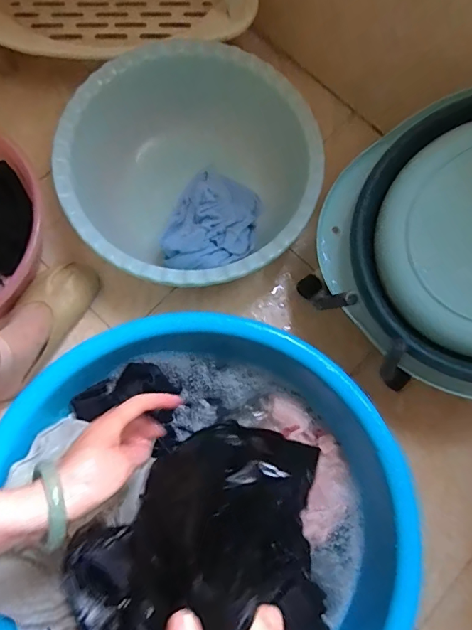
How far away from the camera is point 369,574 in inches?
21.58

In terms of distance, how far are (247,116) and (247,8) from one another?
0.507 feet

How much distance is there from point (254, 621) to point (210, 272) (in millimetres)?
428

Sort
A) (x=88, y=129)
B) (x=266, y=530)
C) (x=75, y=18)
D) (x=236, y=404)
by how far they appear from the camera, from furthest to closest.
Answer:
1. (x=75, y=18)
2. (x=88, y=129)
3. (x=236, y=404)
4. (x=266, y=530)

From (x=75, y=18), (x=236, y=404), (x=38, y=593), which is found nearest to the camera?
(x=38, y=593)

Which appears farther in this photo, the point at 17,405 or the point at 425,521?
the point at 425,521

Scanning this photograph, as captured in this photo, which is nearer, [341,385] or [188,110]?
[341,385]

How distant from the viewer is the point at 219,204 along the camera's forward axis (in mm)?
679

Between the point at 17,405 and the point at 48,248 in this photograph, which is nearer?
the point at 17,405

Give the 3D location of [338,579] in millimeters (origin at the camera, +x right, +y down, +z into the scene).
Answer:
(126, 327, 554)

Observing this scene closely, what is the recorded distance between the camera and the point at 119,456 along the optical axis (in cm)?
37.5

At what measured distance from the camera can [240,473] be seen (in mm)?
356

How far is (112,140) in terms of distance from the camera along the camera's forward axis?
70.6 centimetres

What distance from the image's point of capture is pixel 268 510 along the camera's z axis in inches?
15.11

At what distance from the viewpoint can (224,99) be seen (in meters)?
0.727

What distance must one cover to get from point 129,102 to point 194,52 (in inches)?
4.95

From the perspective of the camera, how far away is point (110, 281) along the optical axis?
71.5cm

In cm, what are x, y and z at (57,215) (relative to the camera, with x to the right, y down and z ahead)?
(-28.9, -16.0, 72.4)

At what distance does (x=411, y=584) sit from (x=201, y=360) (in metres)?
0.352

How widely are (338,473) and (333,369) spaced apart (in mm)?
148

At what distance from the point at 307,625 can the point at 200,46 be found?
0.798 m

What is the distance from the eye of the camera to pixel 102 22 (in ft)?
2.432

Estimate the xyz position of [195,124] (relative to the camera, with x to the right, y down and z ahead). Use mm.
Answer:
(-68, -316, 743)
